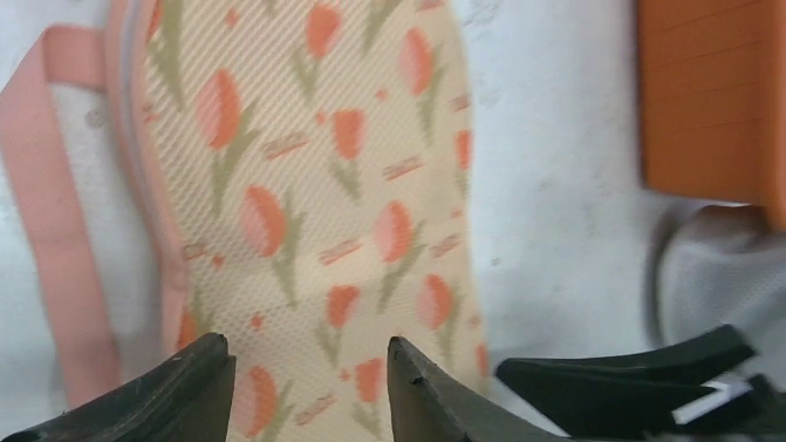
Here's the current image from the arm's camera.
Is my end effector aligned on the bag at <291, 104> inside 4.2 cm? yep
would 6.1 cm of forward travel leave the gripper short of the bag at <291, 104> yep
Would you say the orange bin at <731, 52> is left or right of the gripper? right
